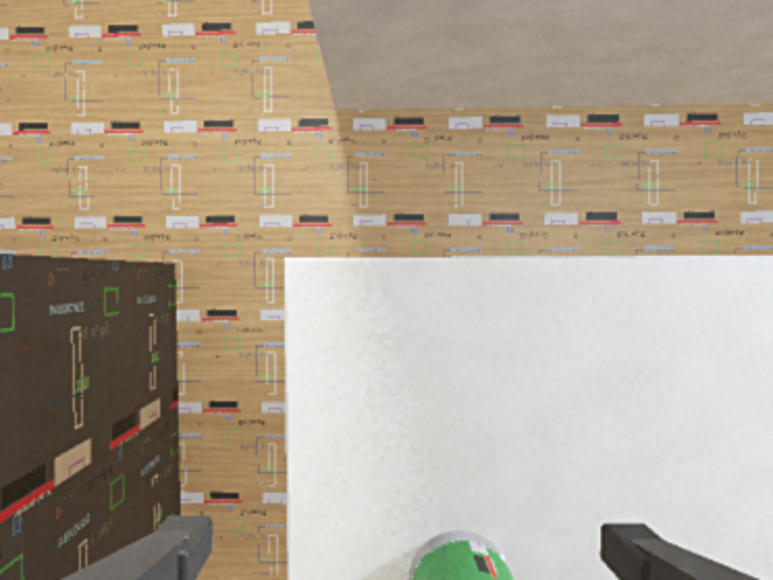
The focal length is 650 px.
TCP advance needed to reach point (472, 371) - 254 millimetres.
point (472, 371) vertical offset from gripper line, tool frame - Up by 6 millimetres.
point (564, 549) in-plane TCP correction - Right by 115 millimetres, then down by 104 millimetres.
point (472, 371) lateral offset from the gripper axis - Right by 58 millimetres.
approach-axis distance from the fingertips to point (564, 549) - 255 millimetres.
